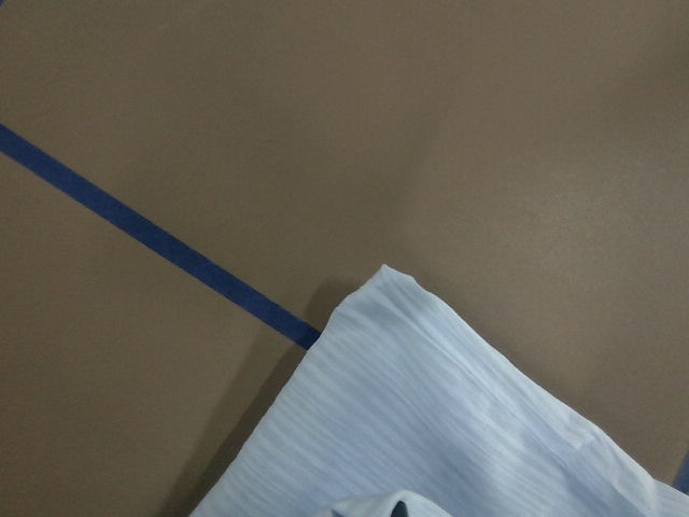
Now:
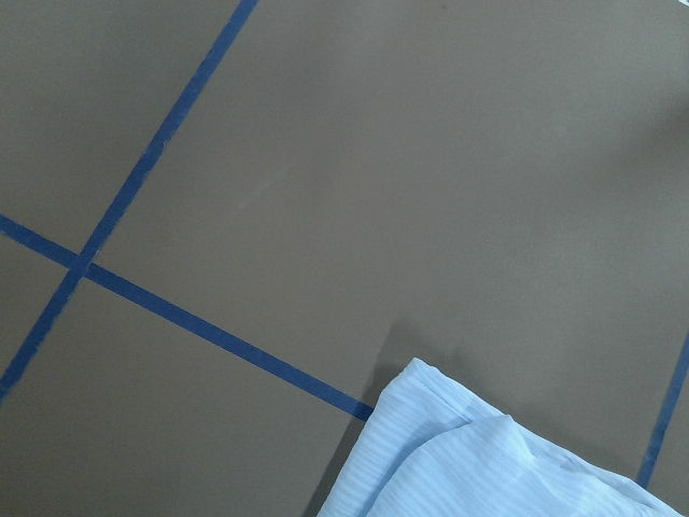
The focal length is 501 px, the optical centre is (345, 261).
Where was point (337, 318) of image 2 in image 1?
[282, 199]
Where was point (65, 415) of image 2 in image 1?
out of view
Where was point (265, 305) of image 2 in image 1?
[178, 168]
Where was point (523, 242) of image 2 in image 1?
[557, 127]
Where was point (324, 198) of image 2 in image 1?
[280, 30]
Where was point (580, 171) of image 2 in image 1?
[643, 42]
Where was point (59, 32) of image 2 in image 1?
out of view
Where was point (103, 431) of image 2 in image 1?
out of view
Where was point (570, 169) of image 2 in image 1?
[629, 37]
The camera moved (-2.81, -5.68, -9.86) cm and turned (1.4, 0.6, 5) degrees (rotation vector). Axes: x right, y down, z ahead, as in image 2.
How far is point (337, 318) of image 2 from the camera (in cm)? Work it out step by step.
Same point in image 1: (282, 199)
Lens distortion: small
Corrected for the turn = (282, 199) rotated by (-1.4, -0.6, -5) degrees = (272, 217)
Disparity in y = 217 - 318 = -101 px
Pixels from centre = 217 - 261 = -44 px
Depth = (focal length * move down - pixels from centre * move ahead) / disparity = (501 * (-5.68) - (-44) * (-9.86)) / (-101) = (-2845.68 - 433.84) / (-101) = -3279.52 / (-101) = 32.5 cm
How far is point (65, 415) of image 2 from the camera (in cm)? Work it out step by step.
Same point in image 1: out of view, so can't triangulate
Depth ~ 29.2 cm
